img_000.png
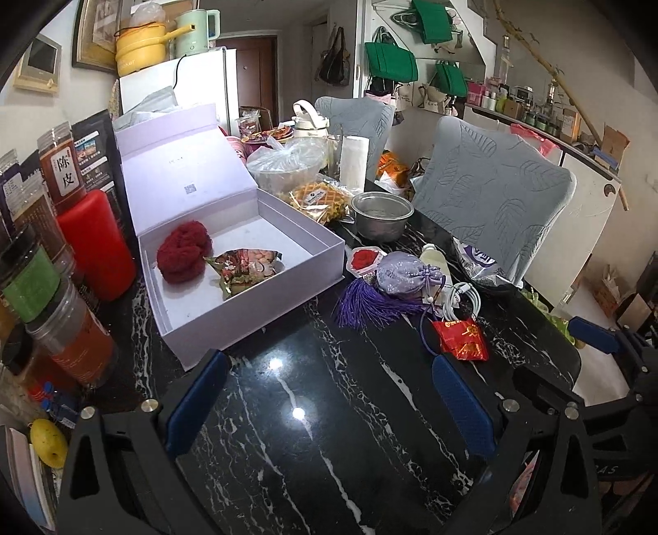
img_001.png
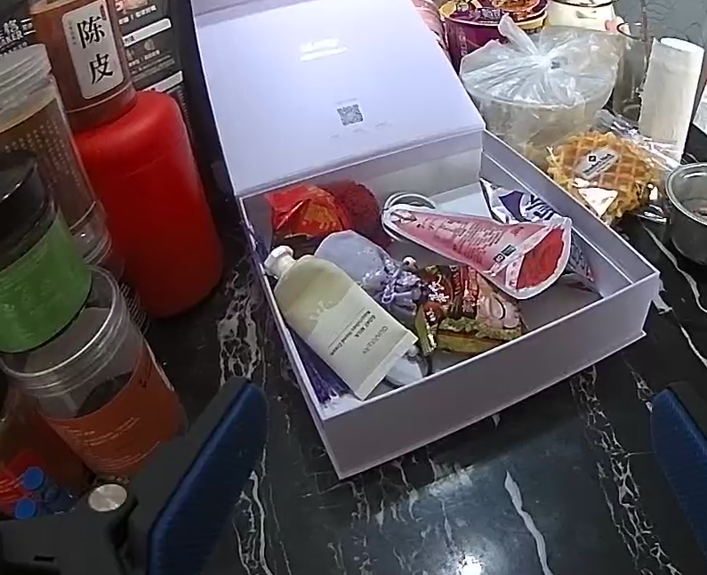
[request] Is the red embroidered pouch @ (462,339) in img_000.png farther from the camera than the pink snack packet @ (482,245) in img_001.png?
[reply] no
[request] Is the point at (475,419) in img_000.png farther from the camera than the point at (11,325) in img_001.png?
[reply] no
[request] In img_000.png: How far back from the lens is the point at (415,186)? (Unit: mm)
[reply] about 1753mm
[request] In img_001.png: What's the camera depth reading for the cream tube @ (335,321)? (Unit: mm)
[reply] about 331mm
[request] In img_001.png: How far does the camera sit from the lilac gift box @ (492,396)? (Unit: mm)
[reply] about 301mm
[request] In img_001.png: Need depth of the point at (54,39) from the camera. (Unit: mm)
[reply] about 282mm
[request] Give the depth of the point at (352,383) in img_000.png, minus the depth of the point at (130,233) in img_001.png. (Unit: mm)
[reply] -130mm
